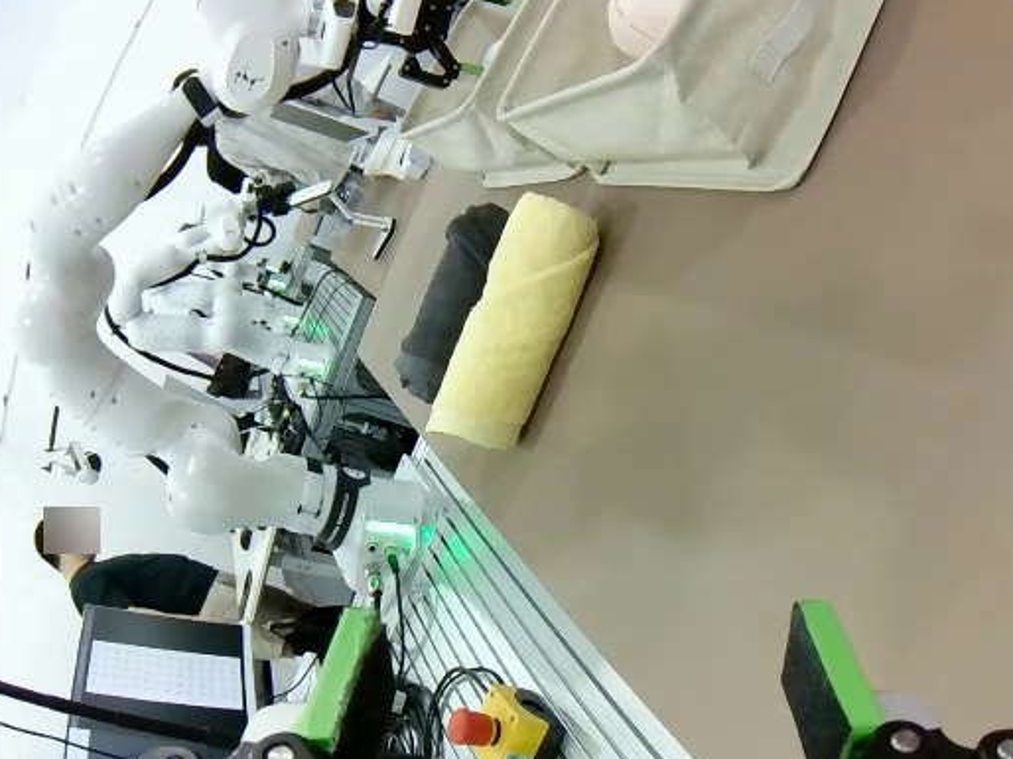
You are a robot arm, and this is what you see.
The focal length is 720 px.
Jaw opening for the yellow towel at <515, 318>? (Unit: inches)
3.2 in
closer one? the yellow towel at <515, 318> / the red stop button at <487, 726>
The yellow towel
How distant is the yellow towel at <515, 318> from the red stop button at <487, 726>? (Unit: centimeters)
39.4 cm
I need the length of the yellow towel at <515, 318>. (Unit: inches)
8.2 in
